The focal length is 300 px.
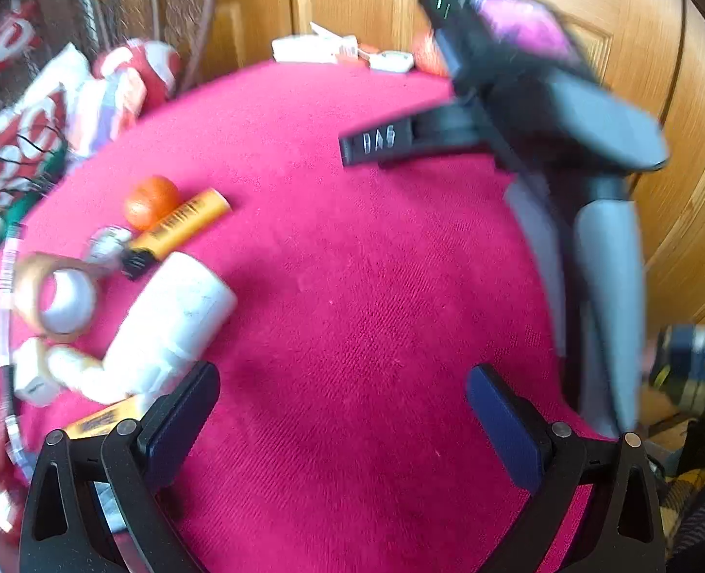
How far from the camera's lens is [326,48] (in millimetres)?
385

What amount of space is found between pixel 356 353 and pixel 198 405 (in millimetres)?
67

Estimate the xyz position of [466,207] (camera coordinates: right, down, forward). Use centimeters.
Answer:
(7.4, -5.1, 18.0)

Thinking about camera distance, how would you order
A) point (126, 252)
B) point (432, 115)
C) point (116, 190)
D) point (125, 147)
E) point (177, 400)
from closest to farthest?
point (177, 400), point (432, 115), point (126, 252), point (116, 190), point (125, 147)

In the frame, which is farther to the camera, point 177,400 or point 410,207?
point 410,207

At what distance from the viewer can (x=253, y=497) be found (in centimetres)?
8.8

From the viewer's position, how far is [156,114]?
0.303 m

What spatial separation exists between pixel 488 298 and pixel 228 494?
14.8 cm

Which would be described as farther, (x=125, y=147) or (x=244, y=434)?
(x=125, y=147)

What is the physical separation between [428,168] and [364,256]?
99mm

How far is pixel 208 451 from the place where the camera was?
9.6cm

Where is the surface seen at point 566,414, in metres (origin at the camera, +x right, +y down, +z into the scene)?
(0.101, 0.060, 0.105)

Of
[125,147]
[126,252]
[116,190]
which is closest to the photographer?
[126,252]

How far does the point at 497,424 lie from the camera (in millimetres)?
81

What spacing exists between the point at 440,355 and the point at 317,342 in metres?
0.054

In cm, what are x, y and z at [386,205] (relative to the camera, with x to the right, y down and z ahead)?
(2.1, -5.0, 18.0)

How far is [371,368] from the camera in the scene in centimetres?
12.2

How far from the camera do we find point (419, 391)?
116 millimetres

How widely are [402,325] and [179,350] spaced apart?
9.5cm

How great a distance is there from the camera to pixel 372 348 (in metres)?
0.127

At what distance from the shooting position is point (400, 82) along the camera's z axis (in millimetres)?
326

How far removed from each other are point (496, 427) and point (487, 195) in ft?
0.529
